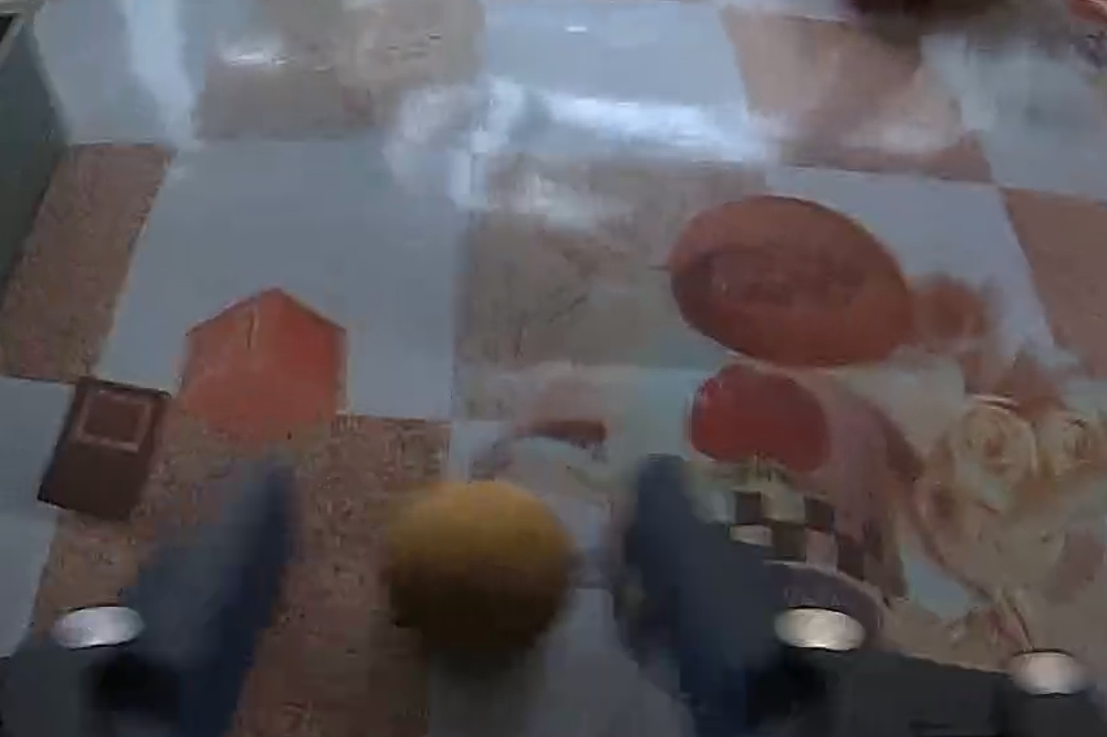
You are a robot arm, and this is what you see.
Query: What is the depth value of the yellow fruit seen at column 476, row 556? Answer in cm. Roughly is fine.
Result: 10
